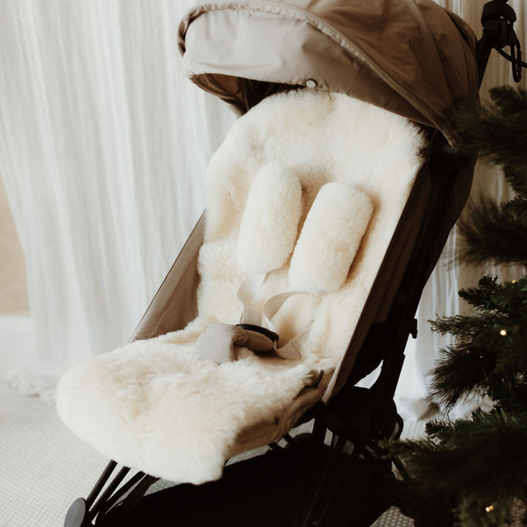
> What's the distance to the cream fur seat liner near (250, 388) from the camera position? Answer in inches. Just the number.
45.5
